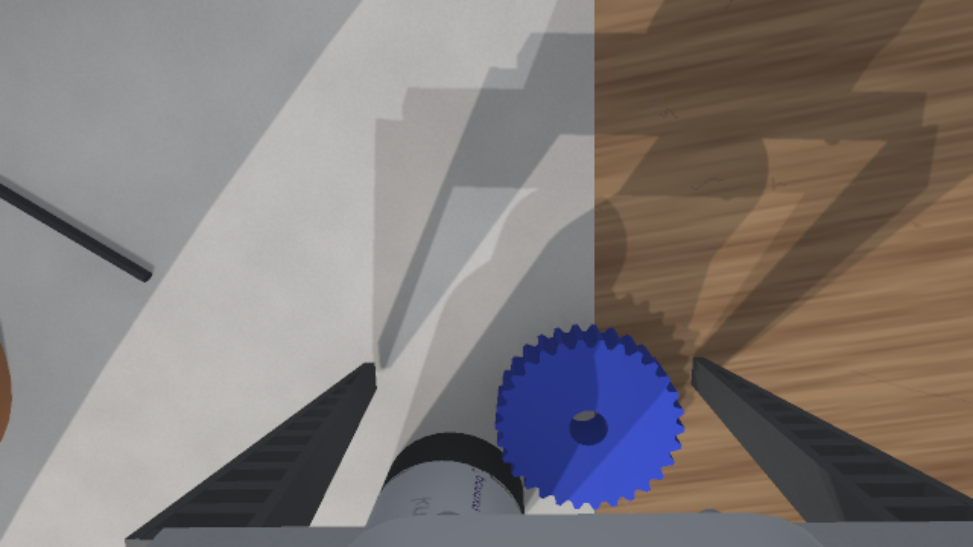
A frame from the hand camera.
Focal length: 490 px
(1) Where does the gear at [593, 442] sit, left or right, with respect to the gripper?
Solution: Right.
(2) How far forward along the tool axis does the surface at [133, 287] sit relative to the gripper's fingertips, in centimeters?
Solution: 0.8 cm.
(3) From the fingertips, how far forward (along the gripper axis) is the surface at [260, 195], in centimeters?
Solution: 0.6 cm.
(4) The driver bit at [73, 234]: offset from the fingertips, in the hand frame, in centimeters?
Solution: 13.3 cm left, then 4.0 cm up, then 0.5 cm forward.
